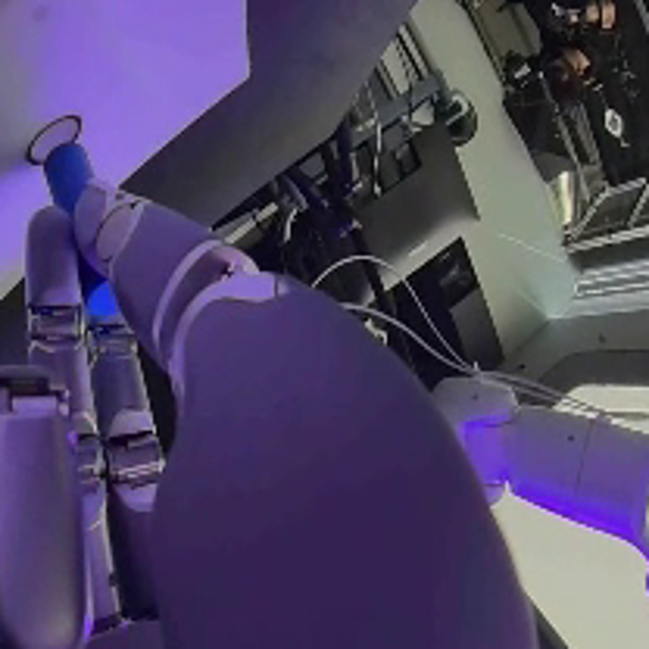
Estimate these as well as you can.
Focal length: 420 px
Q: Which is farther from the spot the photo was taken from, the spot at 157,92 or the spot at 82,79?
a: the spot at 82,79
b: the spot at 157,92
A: b
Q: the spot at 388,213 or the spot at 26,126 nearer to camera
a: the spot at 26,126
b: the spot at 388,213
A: a
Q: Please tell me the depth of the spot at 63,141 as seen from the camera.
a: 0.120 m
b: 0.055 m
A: a
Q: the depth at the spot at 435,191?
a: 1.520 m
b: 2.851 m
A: a
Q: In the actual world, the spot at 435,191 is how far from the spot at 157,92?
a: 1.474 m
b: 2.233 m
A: a
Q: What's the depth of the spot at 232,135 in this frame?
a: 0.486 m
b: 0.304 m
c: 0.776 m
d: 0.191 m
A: b
